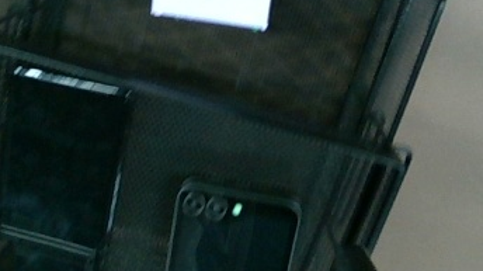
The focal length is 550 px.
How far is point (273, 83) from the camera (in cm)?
43.2
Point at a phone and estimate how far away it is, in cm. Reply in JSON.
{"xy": [233, 236], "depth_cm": 44.1}
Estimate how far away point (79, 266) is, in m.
0.38
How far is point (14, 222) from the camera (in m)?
0.38
